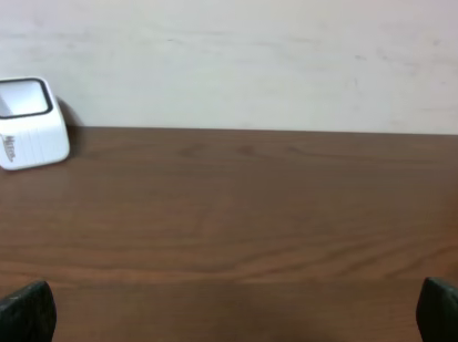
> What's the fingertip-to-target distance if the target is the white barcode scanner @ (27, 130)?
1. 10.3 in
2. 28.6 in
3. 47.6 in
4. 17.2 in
4. 17.2 in
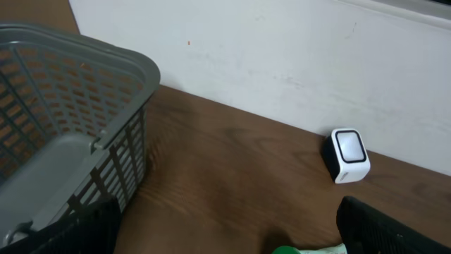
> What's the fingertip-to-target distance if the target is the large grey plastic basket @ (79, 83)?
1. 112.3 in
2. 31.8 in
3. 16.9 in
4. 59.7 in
3. 16.9 in
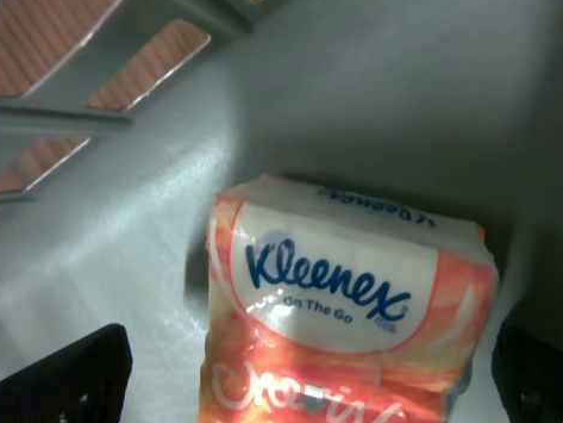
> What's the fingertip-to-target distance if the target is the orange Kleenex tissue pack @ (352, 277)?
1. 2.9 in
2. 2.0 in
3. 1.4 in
3. 1.4 in
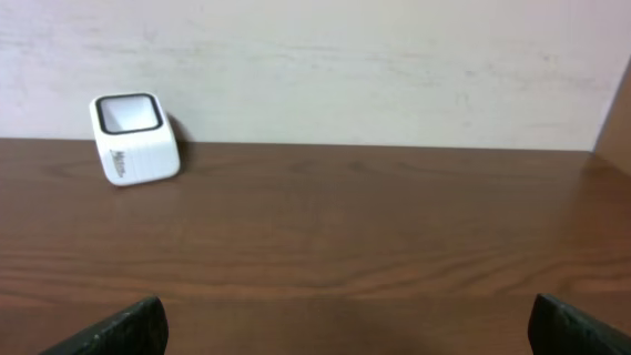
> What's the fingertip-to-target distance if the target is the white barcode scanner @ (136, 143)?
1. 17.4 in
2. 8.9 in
1. 17.4 in
